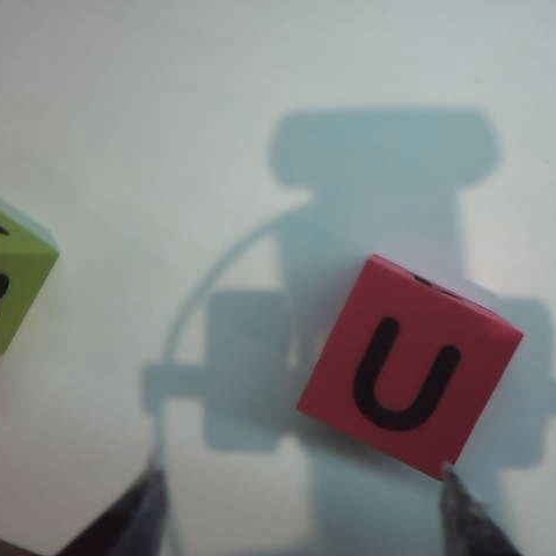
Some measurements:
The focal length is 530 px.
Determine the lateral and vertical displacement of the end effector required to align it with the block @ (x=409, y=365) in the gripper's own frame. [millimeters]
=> The gripper should go 25 millimeters right and 23 millimeters down.
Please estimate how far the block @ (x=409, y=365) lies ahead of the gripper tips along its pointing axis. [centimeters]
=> Roughly 5.8 centimeters.
